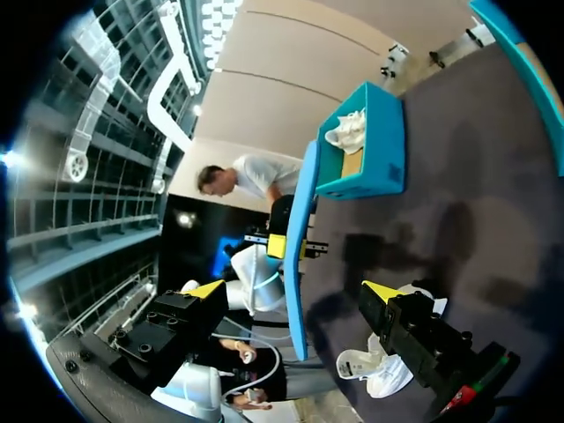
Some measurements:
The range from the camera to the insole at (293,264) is 17.0 centimeters.
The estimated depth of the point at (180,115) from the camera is 450.0 centimeters.
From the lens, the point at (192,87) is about 402.7 centimeters away.
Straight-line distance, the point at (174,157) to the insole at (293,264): 642.0 centimeters.
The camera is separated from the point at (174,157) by 488.1 centimeters.
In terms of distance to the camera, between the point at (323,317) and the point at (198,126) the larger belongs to the point at (198,126).
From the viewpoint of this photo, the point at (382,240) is 46.0 centimeters away.
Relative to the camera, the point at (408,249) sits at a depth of 36.6 centimeters.
